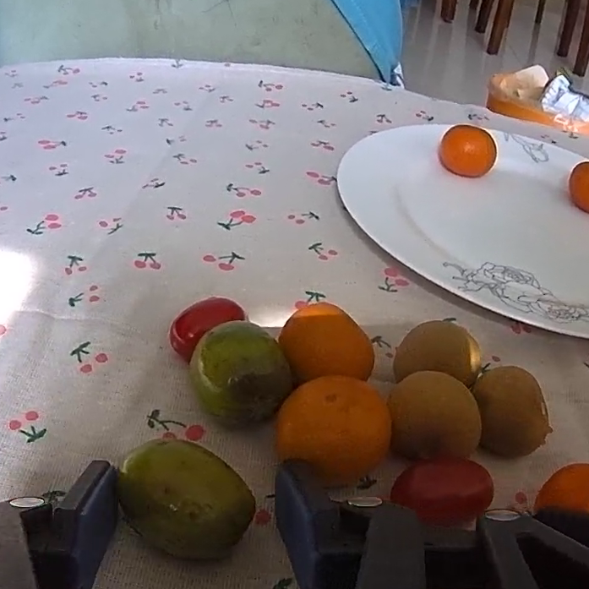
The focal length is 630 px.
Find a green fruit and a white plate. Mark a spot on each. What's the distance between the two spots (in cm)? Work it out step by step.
Green fruit: at (186, 509), depth ≈ 14.7 cm
White plate: at (538, 245), depth ≈ 27.5 cm
Offset in the image plane ≈ 18.7 cm
Depth offset = 27.5 - 14.7 = 12.8 cm
Distance = sqrt(offset in the image plane^2 + depth offset^2) = sqrt(18.7^2 + 12.8^2) = 22.7 cm
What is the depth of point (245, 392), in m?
0.18
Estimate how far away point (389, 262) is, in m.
0.27
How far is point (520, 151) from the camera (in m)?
0.35
